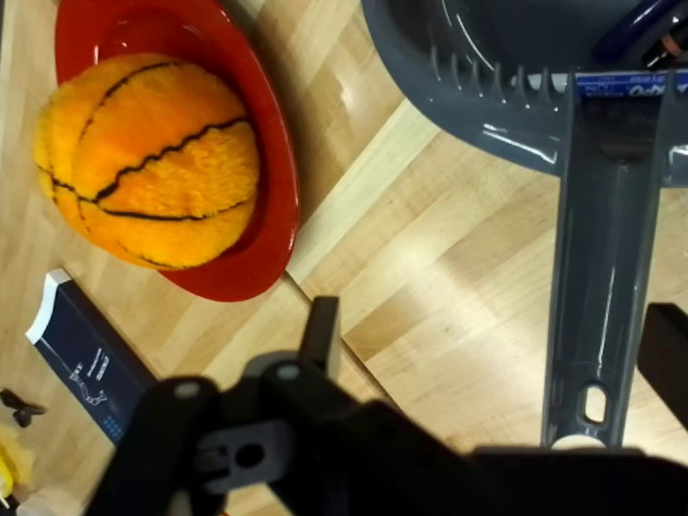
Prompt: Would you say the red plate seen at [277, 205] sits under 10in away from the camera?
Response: No

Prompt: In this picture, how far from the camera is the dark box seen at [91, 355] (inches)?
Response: Approximately 27.6in.

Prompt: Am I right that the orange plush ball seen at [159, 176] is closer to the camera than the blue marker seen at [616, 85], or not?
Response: No

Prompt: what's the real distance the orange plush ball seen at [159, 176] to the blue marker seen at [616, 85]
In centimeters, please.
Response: Around 24.4cm, point to point.

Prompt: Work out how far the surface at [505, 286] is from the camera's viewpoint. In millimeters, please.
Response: Roughly 308mm.

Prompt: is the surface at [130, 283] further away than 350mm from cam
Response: Yes

